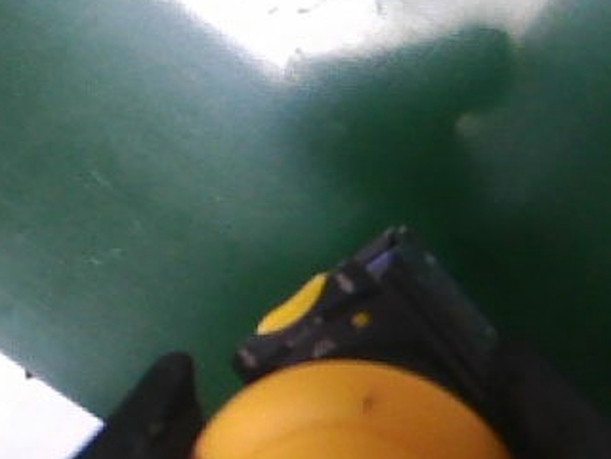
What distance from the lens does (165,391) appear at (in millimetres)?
102

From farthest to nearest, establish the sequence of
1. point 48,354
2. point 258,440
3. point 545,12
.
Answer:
point 48,354
point 545,12
point 258,440

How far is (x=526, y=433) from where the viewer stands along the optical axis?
0.314 feet

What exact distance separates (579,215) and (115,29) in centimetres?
10.5

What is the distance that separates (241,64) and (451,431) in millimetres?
122

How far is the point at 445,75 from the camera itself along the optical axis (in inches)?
7.56

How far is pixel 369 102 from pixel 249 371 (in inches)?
3.58

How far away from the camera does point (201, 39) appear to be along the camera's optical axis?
0.646 feet

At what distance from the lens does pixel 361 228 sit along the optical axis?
0.653ft

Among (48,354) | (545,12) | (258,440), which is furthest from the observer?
(48,354)

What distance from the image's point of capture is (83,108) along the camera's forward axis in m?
0.20

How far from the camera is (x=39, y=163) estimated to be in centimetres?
20.5

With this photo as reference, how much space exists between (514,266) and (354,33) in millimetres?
59

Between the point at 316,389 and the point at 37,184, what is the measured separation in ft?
0.43

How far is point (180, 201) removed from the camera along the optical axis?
20.2cm

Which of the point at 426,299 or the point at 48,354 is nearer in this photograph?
the point at 426,299

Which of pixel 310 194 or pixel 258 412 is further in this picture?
pixel 310 194

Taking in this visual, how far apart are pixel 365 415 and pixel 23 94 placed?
140 millimetres

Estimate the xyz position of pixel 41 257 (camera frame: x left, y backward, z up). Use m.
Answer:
(0.057, -0.207, -0.006)

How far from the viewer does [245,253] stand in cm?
20.2

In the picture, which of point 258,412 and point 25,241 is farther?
point 25,241

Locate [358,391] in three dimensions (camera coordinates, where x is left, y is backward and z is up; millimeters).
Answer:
(-5, -92, -15)

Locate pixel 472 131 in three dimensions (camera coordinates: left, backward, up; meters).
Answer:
(-0.035, -0.193, 0.020)
